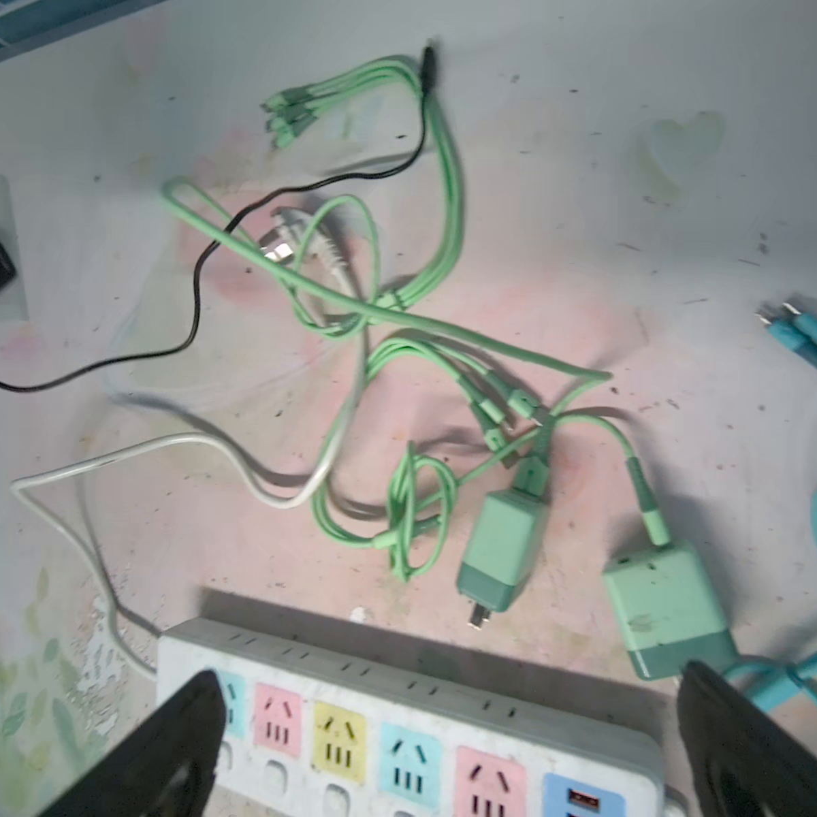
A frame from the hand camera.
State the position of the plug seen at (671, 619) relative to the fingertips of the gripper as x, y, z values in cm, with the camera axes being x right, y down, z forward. (9.5, 2.4, 9.6)
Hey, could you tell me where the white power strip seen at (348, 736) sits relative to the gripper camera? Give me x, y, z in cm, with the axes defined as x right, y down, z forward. (-5.1, 15.3, 24.4)
